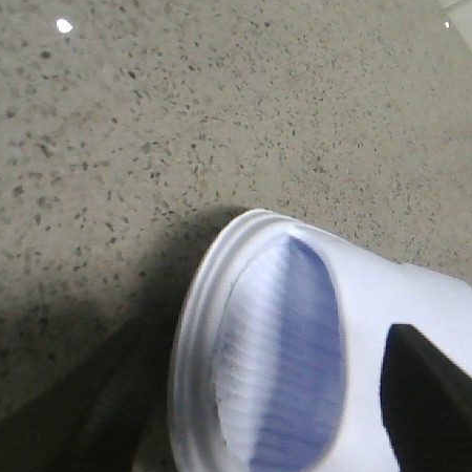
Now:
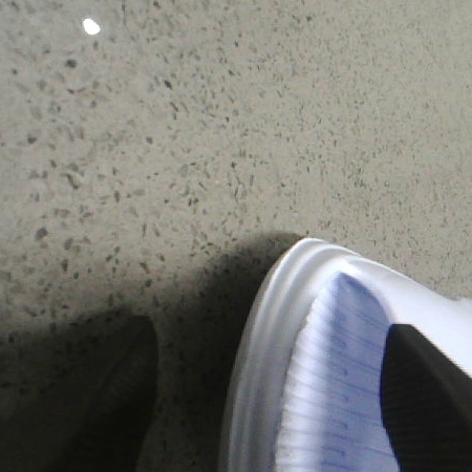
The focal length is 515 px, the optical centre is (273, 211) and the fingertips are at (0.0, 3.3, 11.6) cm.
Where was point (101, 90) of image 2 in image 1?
[71, 77]
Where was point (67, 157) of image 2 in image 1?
[41, 131]
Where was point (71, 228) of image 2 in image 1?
[44, 188]
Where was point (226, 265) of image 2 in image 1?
[186, 231]
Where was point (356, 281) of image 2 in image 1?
[298, 239]
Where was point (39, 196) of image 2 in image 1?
[16, 161]
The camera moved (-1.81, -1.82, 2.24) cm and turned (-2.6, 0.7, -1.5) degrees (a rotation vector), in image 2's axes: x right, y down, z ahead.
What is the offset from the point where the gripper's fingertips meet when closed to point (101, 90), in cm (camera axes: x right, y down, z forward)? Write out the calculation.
Same point in image 1: (71, 77)
Lens distortion: small
Without the rotation = (71, 77) rotated by (2.6, -0.7, 1.5) degrees = (65, 46)
Parallax in y = 46 − 90 = -44 px
Pixels from centre = 46 − 211 = -165 px
Depth = (focal length × move down − pixels from centre × move ahead) / parallax = (515 × (-1.82) − (-165) × 2.24) / (-44) = (-937.3 − (-369.6)) / (-44) = -567.7 / (-44) = 12.9 cm
Right of the camera = (x − centre x) × depth / focal length = (101 − 273) × 12.9 / 515 = -4.3 cm
Down from the camera = (y − centre y) × depth / focal length = (90 − 211) × 12.9 / 515 = -3.0 cm
Offset = (right, down, depth) − fingertips = (-4.3, -3.0, 12.9) − (0.0, 3.3, 11.6) = (-4.3, -6.3, 1.3) cm
Between the fingers? no
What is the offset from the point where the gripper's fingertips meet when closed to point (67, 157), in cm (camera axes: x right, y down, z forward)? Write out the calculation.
Same point in image 1: (41, 131)
Lens distortion: small
Without the rotation = (41, 131) rotated by (2.6, -0.7, 1.5) degrees = (34, 100)
Parallax in y = 100 − 157 = -57 px
Pixels from centre = 100 − 211 = -111 px
Depth = (focal length × move down − pixels from centre × move ahead) / parallax = (515 × (-1.82) − (-111) × 2.24) / (-57) = (-937.3 − (-248.64)) / (-57) = -688.66 / (-57) = 12.1 cm
Right of the camera = (x − centre x) × depth / focal length = (67 − 273) × 12.1 / 515 = -4.8 cm
Down from the camera = (y − centre y) × depth / focal length = (157 − 211) × 12.1 / 515 = -1.3 cm
Offset = (right, down, depth) − fingertips = (-4.8, -1.3, 12.1) − (0.0, 3.3, 11.6) = (-4.8, -4.6, 0.5) cm
Between the fingers? no
